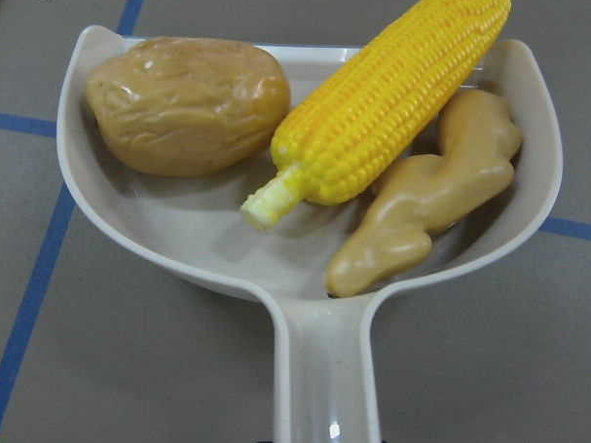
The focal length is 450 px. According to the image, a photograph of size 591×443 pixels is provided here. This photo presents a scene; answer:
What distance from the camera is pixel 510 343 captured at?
0.810ft

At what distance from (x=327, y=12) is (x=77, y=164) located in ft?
0.676

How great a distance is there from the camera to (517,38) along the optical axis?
315 mm

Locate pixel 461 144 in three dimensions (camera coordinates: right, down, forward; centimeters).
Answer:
(7.2, -3.3, 19.6)

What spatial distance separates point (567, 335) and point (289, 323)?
0.627 feet

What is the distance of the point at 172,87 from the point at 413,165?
10.6cm

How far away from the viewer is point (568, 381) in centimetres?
24.3

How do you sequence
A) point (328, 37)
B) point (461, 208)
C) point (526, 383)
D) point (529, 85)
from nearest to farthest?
point (461, 208)
point (529, 85)
point (526, 383)
point (328, 37)

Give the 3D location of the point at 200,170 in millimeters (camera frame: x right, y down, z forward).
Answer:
(-44, -23, 207)

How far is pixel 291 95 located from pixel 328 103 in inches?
1.50

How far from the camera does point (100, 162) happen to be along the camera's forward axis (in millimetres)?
196

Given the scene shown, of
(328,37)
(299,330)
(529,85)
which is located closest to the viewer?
(299,330)

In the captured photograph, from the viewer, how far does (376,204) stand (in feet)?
0.616

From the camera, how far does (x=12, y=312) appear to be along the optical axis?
23.1cm

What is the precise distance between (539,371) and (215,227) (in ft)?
0.618

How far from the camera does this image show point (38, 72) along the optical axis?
27.7 cm

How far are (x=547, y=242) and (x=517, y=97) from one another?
98mm

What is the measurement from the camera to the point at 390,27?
21.6 cm

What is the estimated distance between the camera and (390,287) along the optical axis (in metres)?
0.150

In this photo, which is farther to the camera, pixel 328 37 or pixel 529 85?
pixel 328 37

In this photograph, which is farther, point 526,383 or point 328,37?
point 328,37

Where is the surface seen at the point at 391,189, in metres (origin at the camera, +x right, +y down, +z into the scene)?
(0.040, -0.013, 0.188)
